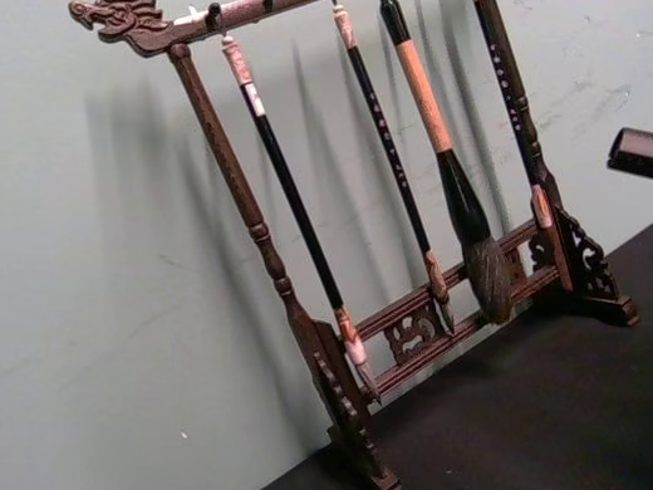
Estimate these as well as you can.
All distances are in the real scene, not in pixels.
### Now find how far the point at (285, 485) is from the point at (80, 155). Answer in a sentence.
The distance is about 35.1 centimeters.

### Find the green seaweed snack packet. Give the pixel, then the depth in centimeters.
I don't see any green seaweed snack packet in this image.

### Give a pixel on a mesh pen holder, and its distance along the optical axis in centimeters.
I can't see the mesh pen holder here.

### How far away from the viewer does the tall dark wooden brush rack @ (422, 319) sit? Tell me briefly.
Roughly 43.4 centimeters.

